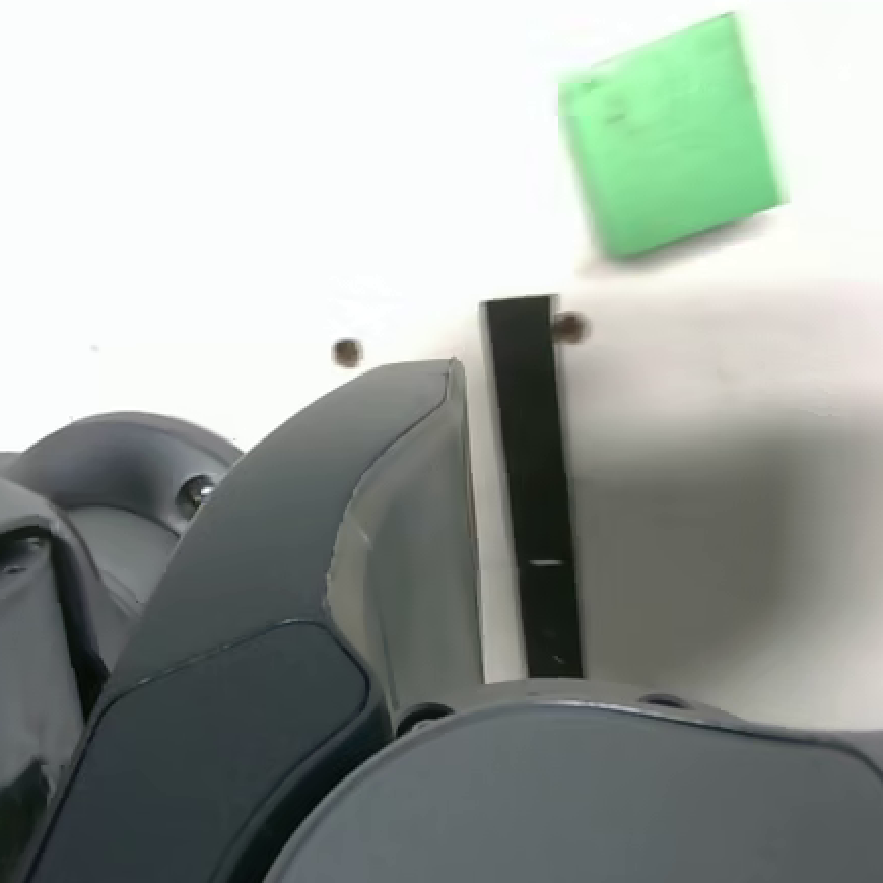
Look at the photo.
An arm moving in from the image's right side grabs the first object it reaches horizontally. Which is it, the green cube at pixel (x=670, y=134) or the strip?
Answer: The green cube.
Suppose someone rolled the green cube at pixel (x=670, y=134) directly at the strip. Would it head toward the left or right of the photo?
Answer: Left.
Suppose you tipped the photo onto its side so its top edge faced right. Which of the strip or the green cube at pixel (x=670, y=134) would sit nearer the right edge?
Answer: The green cube.
